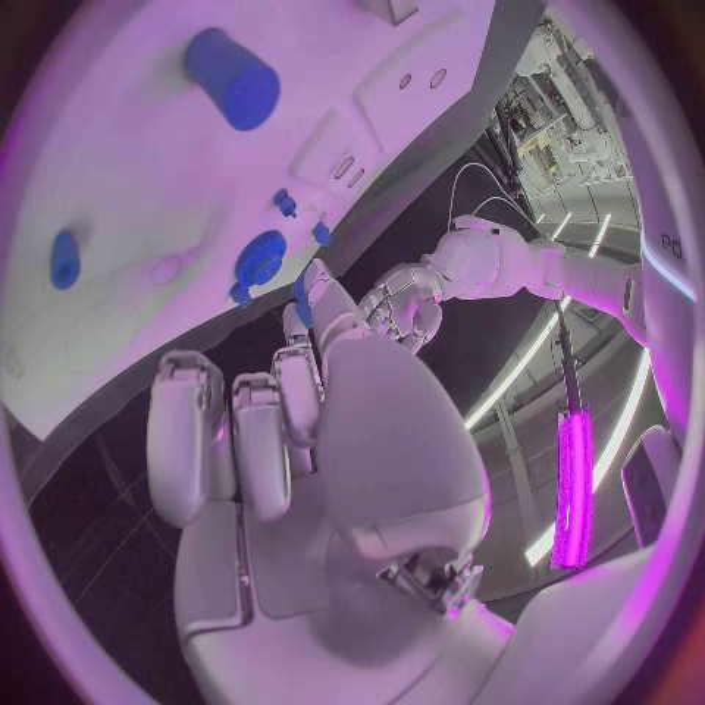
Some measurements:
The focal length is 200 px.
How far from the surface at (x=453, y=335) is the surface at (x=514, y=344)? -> Roughly 56.2 cm.
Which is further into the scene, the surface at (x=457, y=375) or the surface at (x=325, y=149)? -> The surface at (x=457, y=375) sits farther back.
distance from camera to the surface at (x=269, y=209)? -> The surface at (x=269, y=209) sits about 15.0 cm away.
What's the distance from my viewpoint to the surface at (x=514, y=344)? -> I'd estimate 108.8 cm.
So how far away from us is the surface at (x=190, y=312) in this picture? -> Around 16.2 cm.
